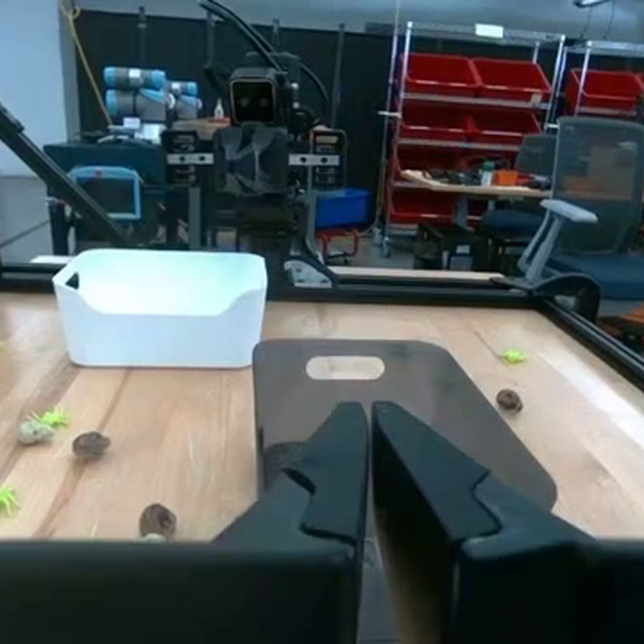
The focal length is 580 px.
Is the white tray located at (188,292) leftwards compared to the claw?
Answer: Yes.
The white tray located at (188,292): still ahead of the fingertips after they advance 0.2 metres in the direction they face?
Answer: Yes.
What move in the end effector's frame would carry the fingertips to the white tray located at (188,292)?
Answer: 0.118 metres to the left, 0.104 metres down and 0.411 metres forward.
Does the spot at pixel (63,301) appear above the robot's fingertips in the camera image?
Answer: Yes.
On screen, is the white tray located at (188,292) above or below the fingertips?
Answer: Above.
